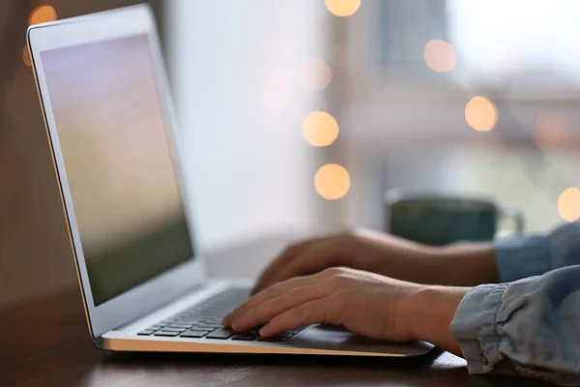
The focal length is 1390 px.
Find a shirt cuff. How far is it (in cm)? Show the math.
Location: (479, 327)
Edges: (477, 373), (481, 285)
Size in the image = √((481 − 477)² + (373 − 285)²) = 88 px
Real size ≈ 5.4 cm
Distance = focal length × real size ÷ size in the image = 1390 × 5.4 ÷ 88 = 85.3 cm
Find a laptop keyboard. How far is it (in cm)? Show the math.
Location: (211, 321)
Edges: (137, 333), (302, 329)
Size in the image = √((302 − 137)² + (333 − 329)²) = 165 px
Real size ≈ 11.3 cm
Distance = focal length × real size ÷ size in the image = 1390 × 11.3 ÷ 165 = 95.2 cm
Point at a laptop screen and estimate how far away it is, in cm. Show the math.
Location: (116, 163)
Edges: (95, 43), (139, 282)
Size in the image = √((139 − 95)² + (282 − 43)²) = 243 px
Real size ≈ 17.6 cm
Distance = focal length × real size ÷ size in the image = 1390 × 17.6 ÷ 243 = 100.7 cm
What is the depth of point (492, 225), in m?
1.170
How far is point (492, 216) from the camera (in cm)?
116.8
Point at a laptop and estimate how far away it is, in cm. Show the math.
Location: (143, 199)
Edges: (47, 25), (224, 350)
Size in the image = √((224 − 47)² + (350 − 25)²) = 370 px
Real size ≈ 26.2 cm
Distance = focal length × real size ÷ size in the image = 1390 × 26.2 ÷ 370 = 98.4 cm
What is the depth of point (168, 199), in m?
1.105
